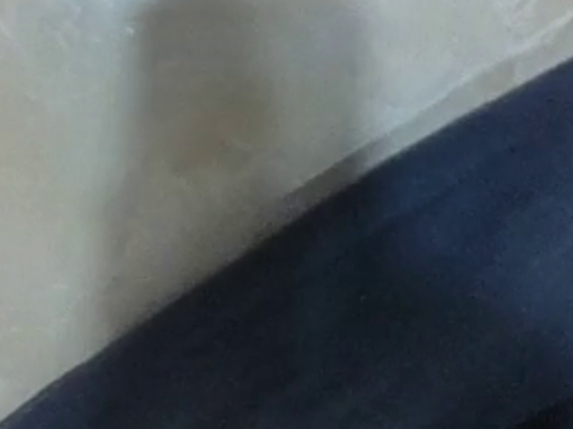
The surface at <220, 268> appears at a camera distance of 4.9 in.
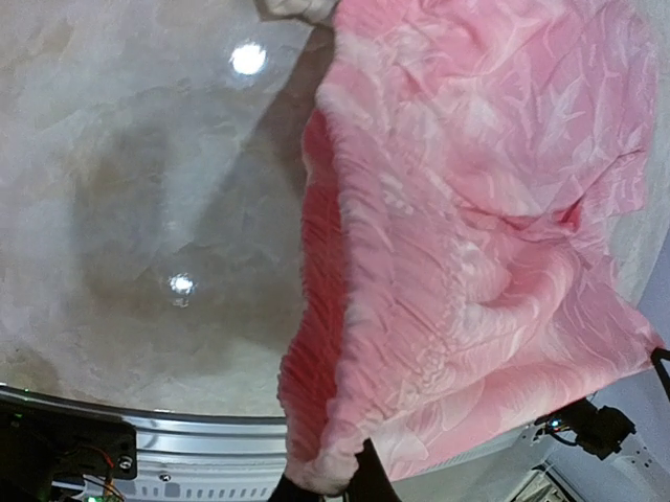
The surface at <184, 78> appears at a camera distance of 6.3 in.
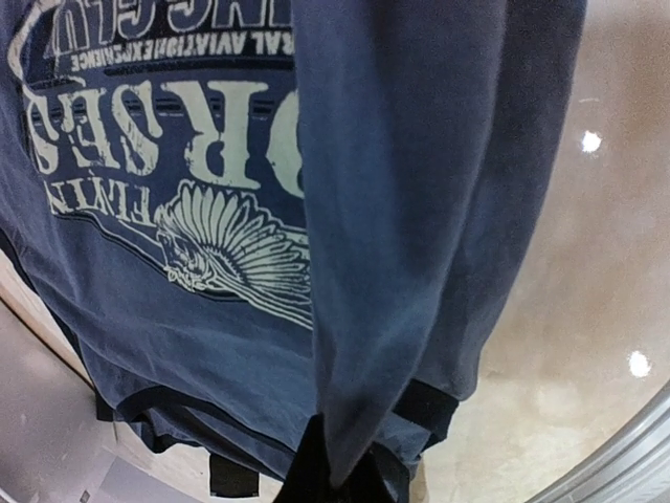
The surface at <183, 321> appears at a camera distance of 6.5 in.
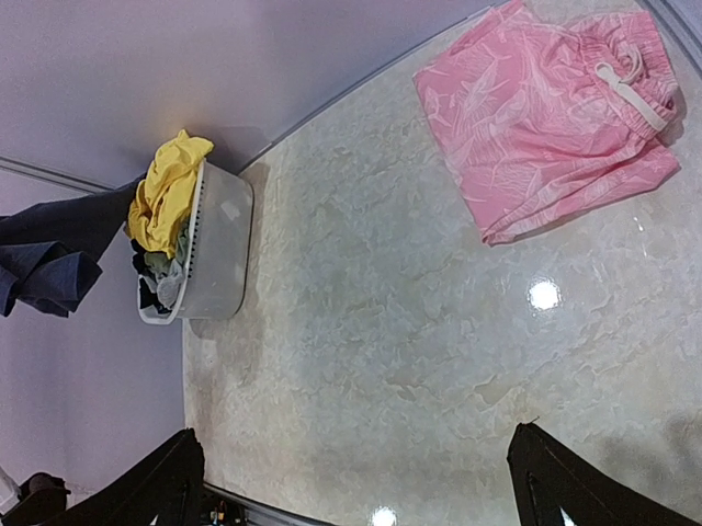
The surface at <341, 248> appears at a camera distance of 22.0 in.
